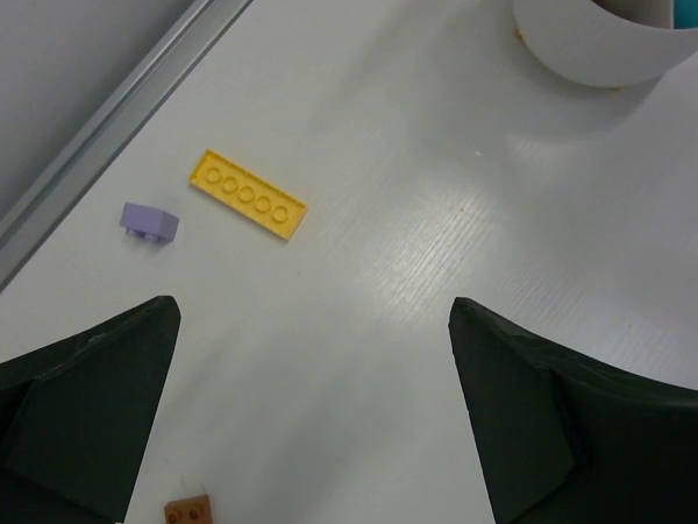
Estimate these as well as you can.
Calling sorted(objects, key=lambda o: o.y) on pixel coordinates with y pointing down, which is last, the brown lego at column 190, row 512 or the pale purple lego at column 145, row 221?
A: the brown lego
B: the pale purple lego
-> A
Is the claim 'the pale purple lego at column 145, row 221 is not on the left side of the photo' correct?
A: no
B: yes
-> A
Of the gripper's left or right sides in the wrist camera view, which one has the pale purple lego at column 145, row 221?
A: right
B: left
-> B
